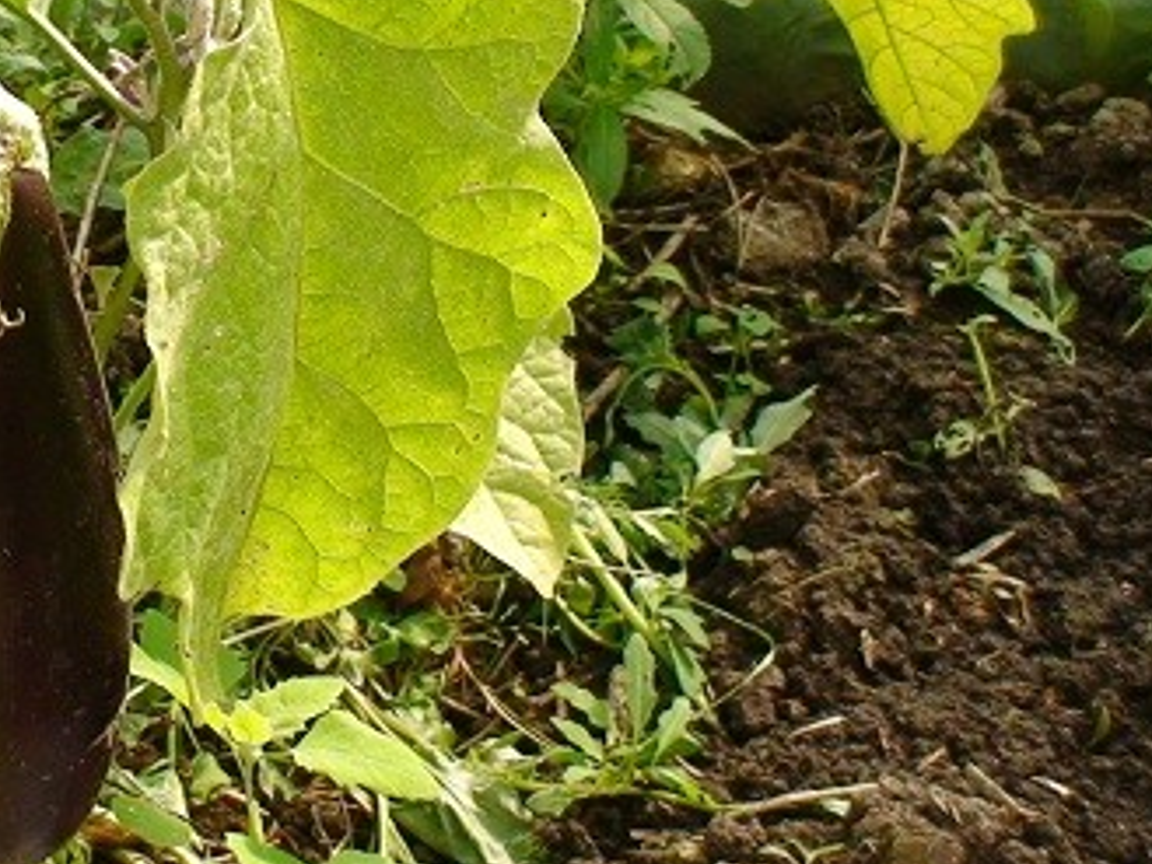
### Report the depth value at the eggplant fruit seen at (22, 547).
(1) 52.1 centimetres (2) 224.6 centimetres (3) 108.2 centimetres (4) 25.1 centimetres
(3)

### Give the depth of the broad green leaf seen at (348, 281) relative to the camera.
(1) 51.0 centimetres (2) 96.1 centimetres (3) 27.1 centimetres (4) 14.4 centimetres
(2)

